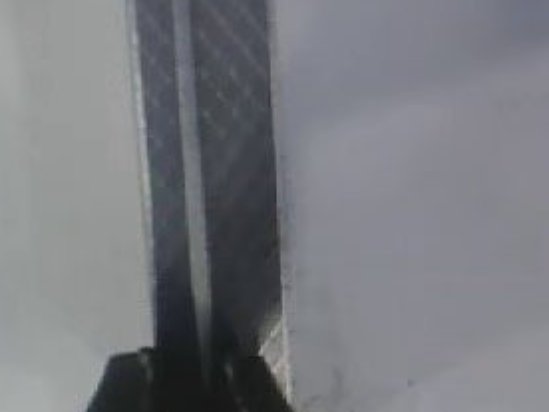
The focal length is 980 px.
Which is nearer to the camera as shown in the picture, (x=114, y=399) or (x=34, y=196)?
(x=114, y=399)

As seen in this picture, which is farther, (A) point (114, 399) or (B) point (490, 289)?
(B) point (490, 289)

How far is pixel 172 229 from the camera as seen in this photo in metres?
0.13

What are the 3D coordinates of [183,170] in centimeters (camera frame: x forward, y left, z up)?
(12.4, 1.1, 0.5)

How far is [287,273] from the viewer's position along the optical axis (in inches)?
5.12

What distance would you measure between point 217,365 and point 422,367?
3.8 centimetres

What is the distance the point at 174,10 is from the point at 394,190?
3.8 cm

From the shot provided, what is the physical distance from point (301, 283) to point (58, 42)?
45 mm

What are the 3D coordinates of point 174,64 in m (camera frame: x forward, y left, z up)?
(0.120, 0.012, 0.018)

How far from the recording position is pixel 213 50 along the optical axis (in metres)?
0.12

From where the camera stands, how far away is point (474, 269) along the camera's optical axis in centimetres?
13.7

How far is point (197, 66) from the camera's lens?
0.396 ft

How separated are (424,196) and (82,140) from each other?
0.153ft

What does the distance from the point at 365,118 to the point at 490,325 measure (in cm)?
3.4

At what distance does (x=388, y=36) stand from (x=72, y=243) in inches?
2.06

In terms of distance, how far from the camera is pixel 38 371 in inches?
5.73

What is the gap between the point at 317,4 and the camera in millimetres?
127

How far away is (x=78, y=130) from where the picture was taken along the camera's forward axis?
0.430 ft

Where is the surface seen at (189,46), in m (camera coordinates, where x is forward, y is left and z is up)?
(0.120, 0.010, 0.020)

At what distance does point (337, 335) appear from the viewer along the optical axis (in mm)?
136
